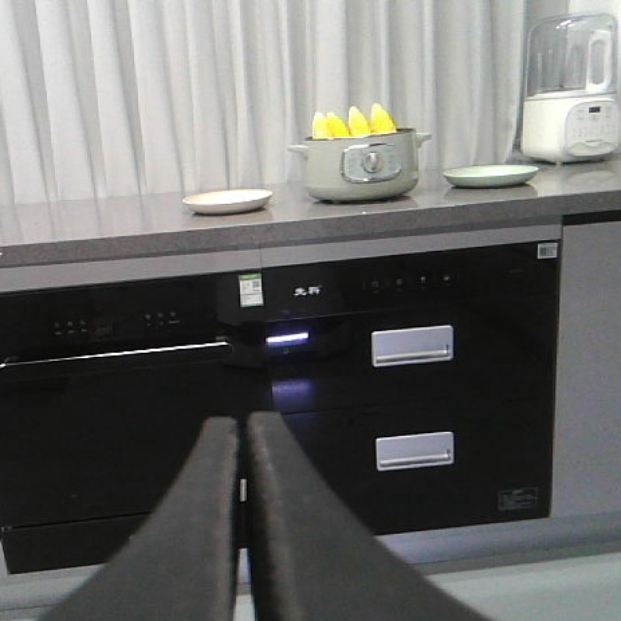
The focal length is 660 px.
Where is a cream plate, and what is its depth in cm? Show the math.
Pixel: (226, 201)
Endpoints: (188, 206), (270, 197)
Span in pixels = sqrt((270 - 188)^2 + (206 - 197)^2) = 82 px
Real span: about 17.0 cm
Depth = focal length * real span / span in pixels = 660 * 17.0 / 82 = 136.8 cm
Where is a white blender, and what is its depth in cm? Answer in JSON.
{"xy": [572, 121], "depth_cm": 162.4}
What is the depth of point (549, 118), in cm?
165.7
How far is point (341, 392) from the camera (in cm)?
135.5
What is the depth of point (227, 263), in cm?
126.8
